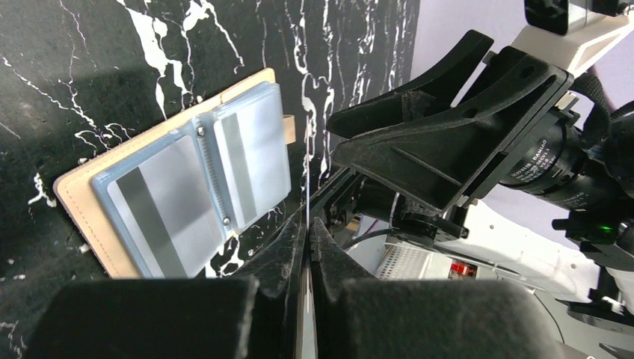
> In this picture, how far from the camera is point (208, 212)? Report lengths in cm. Format: JSON
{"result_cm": 20.9}
> Find the real distance, not the image one, between point (208, 212) and point (391, 54). Report lengths in cm. Format: JSON
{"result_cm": 39.6}
> Can you tell me whether point (286, 114) or point (490, 27) is closer to the camera? Format: JSON
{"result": "point (286, 114)"}
